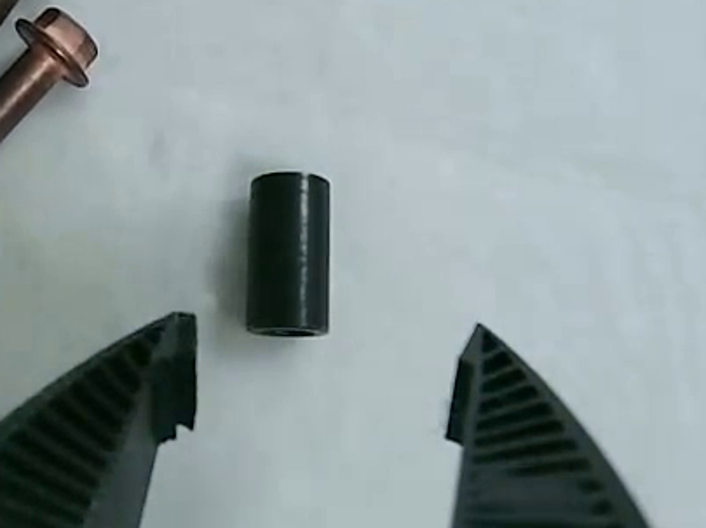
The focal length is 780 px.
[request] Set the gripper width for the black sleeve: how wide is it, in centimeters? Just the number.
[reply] 1.7
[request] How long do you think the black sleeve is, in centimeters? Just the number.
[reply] 3.5
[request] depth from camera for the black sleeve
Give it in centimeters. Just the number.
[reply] 16.5
